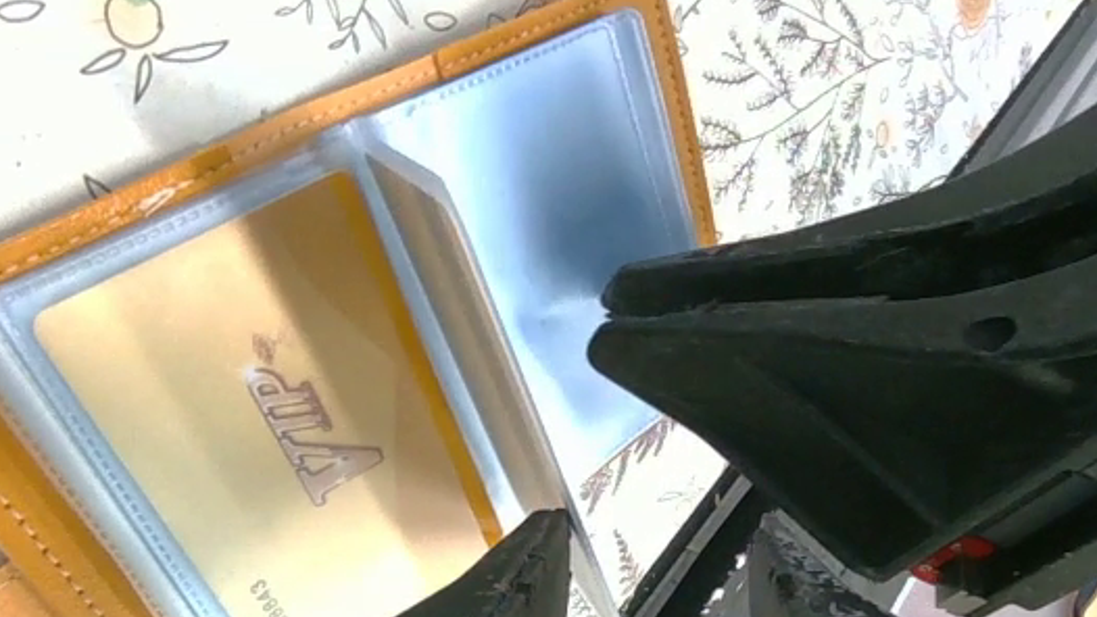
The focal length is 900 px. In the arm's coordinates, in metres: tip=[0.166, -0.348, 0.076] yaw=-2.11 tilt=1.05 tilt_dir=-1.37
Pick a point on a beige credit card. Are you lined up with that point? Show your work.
Beige credit card: pixel (236, 353)
Spot straight below the gripper: (412, 462)
Gap right in the image ≈ -0.034 m
Gap up in the image ≈ 0.028 m
Image right, in the arm's axes = (cos(yaw), sin(yaw)) = (cos(-2.11), sin(-2.11)) = (-0.513, -0.858)
Image up, in the arm's axes = (-sin(yaw), cos(yaw)) = (0.858, -0.513)
Move = gap right * image right + gap up * image up = -0.034 * (-0.513, -0.858) + 0.028 * (0.858, -0.513) = (0.041, 0.015) m
Target = tip + move = (0.166, -0.348) + (0.041, 0.015) = (0.207, -0.333) m
Length of the move = sqrt(0.041^2 + 0.015^2) = 0.044 m
Lined up (within 0.02 m)? 0.044 >= 0.02, so no
